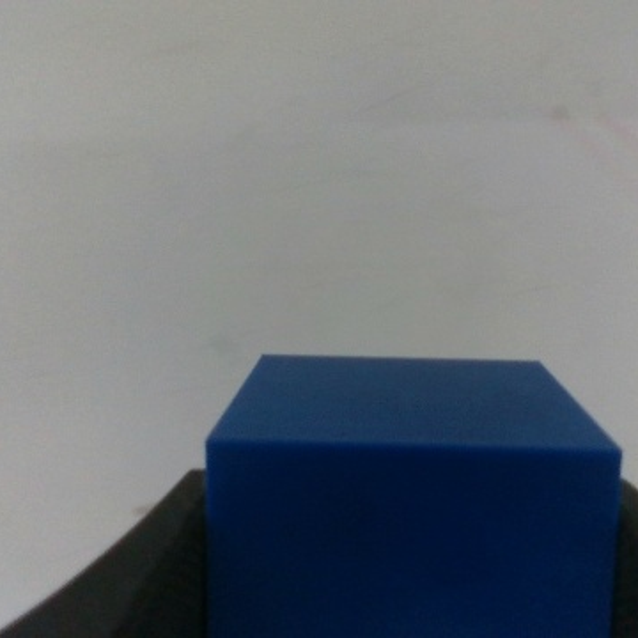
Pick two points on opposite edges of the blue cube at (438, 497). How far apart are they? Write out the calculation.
Actual span ≈ 5.4 cm
Edges: (208, 497), (617, 497)
Span in the image = 617 - 208 = 409 px
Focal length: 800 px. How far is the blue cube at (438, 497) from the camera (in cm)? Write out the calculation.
Depth = focal length · actual span / span in the image = 800 · 5.4 / 409 = 10.6 cm
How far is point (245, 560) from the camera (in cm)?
10.8
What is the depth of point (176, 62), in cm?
26.8
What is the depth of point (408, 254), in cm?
27.4
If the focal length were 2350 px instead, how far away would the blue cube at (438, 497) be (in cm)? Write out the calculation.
Depth = focal length · actual span / span in the image = 2350 · 5.4 / 409 = 31.0 cm
